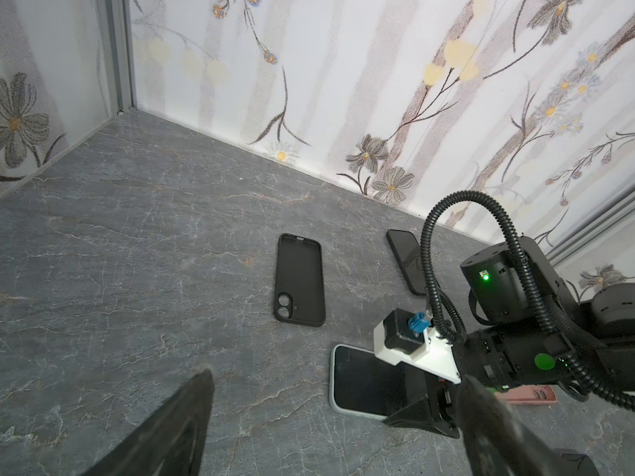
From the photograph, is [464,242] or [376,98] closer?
[376,98]

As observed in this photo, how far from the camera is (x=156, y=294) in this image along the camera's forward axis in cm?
32.8

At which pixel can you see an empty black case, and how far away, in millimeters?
(300, 280), 410 millimeters

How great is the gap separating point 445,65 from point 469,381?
0.59 m

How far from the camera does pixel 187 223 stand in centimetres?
40.7

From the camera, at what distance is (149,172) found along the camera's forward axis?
1.455ft

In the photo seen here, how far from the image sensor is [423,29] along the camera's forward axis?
0.47 m

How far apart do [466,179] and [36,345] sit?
790mm

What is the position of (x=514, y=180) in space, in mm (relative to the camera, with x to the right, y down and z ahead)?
(513, -141, 656)

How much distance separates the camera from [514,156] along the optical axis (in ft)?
2.02

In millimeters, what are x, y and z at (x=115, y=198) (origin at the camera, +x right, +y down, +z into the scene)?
(-280, -52, 392)

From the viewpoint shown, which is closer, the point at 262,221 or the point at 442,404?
the point at 442,404

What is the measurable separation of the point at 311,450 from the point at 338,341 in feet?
0.40

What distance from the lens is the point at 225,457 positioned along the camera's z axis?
0.26 meters

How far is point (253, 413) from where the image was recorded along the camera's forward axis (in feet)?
0.94

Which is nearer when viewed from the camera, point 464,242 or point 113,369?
point 113,369

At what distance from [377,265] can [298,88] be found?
14.44 inches

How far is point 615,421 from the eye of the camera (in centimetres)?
46.8
